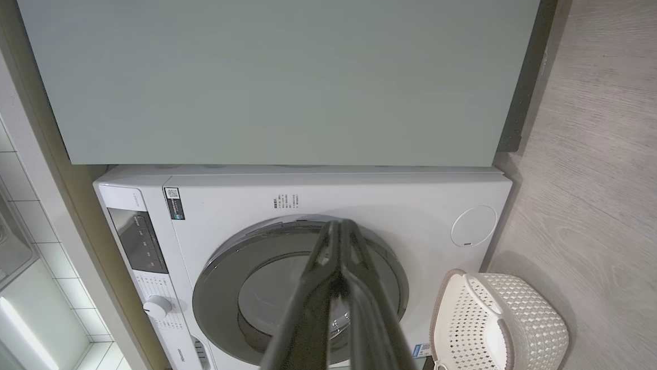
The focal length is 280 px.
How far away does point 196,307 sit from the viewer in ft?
2.000

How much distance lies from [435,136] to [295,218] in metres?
0.334

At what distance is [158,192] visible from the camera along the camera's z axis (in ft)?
1.741

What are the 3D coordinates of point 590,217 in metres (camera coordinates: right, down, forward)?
(0.468, 0.056, 0.454)

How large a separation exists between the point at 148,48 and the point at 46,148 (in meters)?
0.250

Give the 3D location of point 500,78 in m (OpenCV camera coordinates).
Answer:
(0.330, -0.204, 0.524)

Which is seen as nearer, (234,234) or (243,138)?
(243,138)

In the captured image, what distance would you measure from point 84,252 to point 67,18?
0.407m

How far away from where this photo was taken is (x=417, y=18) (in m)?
0.474

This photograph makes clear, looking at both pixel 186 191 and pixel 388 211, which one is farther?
pixel 388 211

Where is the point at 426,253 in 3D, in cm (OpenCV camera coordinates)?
(24.4, 16.9, 65.9)

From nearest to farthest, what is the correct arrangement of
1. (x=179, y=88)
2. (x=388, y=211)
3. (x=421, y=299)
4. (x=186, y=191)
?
(x=179, y=88)
(x=186, y=191)
(x=388, y=211)
(x=421, y=299)

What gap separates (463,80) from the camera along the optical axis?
0.518m

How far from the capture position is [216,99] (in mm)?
491

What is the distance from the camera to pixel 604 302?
41.6 cm

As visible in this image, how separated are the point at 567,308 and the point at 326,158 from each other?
55.4 centimetres

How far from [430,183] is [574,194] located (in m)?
0.263

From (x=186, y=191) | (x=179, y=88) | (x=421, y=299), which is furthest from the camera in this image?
(x=421, y=299)

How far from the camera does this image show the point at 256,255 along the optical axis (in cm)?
57.3

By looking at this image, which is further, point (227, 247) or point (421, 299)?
point (421, 299)

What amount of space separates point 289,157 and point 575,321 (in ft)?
2.058

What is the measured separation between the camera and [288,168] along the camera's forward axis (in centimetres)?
56.2

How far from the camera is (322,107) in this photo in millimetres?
513
